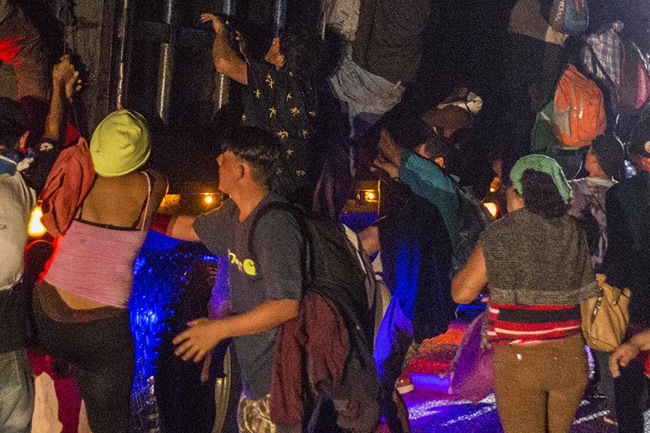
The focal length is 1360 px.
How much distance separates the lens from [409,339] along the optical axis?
23.6 ft

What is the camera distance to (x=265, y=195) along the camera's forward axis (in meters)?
5.27

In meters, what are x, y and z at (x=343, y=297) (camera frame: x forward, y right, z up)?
(5.38, 0.07, -0.32)

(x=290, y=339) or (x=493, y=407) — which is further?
(x=493, y=407)

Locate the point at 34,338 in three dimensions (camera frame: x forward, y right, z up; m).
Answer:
(5.52, -1.18, -0.50)

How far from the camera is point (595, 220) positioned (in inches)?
287

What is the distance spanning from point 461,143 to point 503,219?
272cm

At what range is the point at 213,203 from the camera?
648 cm

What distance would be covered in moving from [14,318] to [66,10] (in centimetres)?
153

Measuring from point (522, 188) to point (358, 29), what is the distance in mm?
1885

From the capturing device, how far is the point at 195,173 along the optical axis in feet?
21.2

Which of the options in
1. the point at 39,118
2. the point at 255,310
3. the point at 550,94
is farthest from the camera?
the point at 550,94

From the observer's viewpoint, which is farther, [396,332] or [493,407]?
[493,407]

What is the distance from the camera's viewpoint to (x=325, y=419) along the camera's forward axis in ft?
26.1

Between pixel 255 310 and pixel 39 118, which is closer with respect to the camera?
pixel 255 310

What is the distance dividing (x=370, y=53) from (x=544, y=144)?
7.22 feet

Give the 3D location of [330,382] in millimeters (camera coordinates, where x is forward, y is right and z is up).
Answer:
(5313, 21, -640)

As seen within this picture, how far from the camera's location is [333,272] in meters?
5.36

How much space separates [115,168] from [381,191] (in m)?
2.36

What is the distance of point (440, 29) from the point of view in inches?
336

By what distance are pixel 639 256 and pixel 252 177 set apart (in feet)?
8.17

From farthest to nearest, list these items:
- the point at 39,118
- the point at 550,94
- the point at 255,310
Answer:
1. the point at 550,94
2. the point at 39,118
3. the point at 255,310

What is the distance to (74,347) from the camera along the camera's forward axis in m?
5.40
